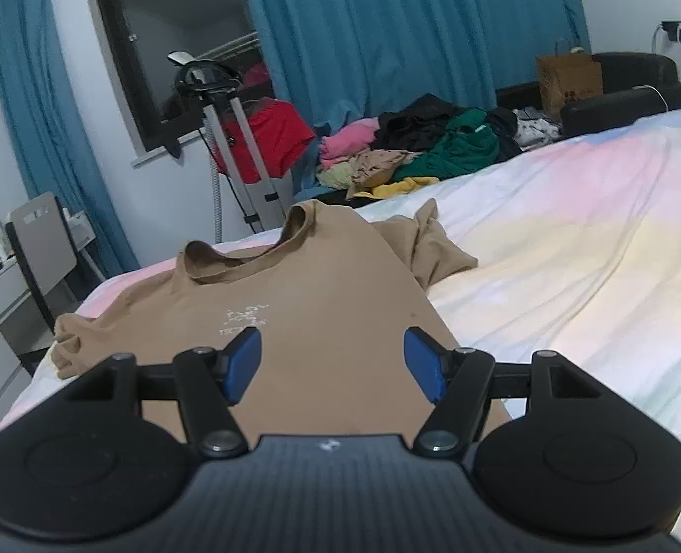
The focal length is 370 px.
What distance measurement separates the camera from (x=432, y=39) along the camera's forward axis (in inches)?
54.51

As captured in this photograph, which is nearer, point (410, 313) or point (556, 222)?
point (410, 313)

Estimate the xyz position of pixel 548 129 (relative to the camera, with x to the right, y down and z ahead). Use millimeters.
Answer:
(832, -563, 1210)

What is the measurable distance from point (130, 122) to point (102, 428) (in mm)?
2017

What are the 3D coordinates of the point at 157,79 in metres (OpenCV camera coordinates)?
(-0.960, -1.013, 1.559)

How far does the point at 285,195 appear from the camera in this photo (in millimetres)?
1485

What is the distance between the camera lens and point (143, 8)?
4.413ft

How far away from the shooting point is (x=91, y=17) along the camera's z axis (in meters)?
1.237

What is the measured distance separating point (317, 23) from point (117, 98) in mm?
1093

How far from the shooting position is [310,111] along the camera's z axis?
148.5cm

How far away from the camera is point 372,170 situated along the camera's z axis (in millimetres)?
1196

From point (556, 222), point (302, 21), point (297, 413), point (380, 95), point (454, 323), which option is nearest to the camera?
point (297, 413)

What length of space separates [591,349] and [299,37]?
1.551m

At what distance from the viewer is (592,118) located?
85.5 centimetres

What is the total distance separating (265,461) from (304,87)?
5.326ft

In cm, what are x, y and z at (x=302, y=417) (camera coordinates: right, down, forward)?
(-3.1, 12.1, 29.8)

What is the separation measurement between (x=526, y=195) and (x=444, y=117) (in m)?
0.898

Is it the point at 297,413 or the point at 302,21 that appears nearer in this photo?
the point at 297,413

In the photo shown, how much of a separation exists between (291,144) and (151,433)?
1358 millimetres

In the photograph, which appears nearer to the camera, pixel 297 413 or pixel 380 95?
pixel 297 413

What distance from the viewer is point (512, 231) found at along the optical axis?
1.470 feet

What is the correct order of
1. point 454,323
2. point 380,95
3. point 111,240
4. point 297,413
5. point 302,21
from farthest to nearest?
point 111,240
point 380,95
point 302,21
point 454,323
point 297,413

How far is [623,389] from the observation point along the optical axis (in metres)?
0.221
